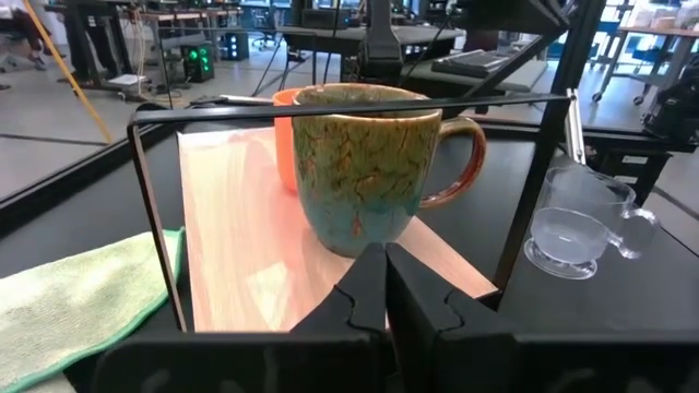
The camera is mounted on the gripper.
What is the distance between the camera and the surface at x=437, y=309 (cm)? About 6.5 cm.
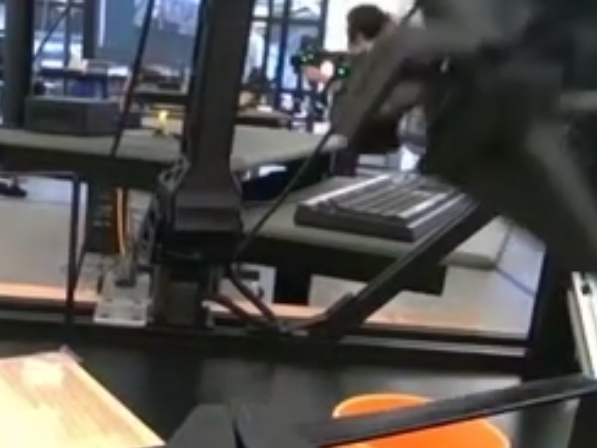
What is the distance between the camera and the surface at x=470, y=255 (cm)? About 106.7 cm.
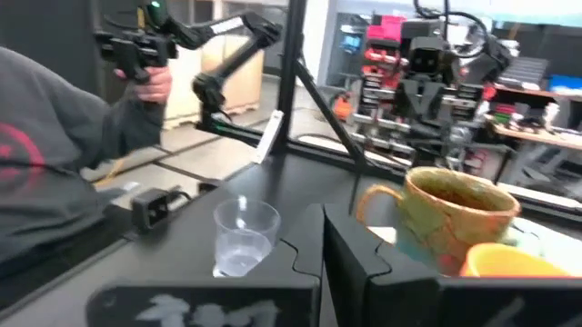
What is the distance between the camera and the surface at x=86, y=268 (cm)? About 33.2 cm.
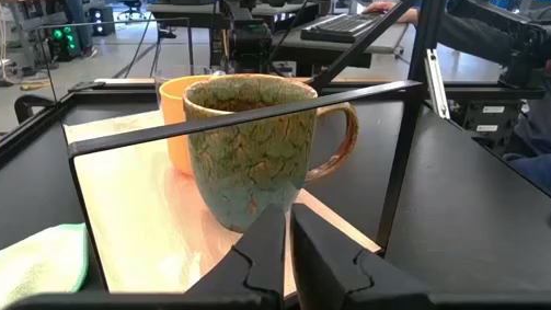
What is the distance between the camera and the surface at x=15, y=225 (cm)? About 37.1 cm.
